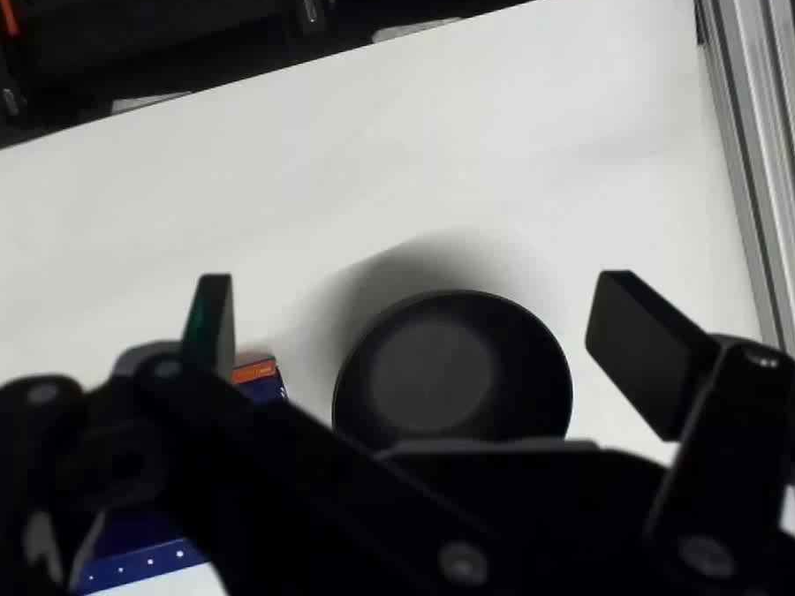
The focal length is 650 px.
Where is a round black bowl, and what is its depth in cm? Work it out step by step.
Location: (451, 367)
Edge pixels: (338, 375), (565, 359)
Size in pixels = √((565 - 338)² + (375 - 359)²) = 228 px
Real size ≈ 15.8 cm
Distance = focal length · real size / size in pixels = 650 · 15.8 / 228 = 45.0 cm
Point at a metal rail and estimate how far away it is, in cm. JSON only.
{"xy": [769, 138], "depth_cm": 44.2}
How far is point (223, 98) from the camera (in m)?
0.459
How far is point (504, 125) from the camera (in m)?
0.468
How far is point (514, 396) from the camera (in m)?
0.495
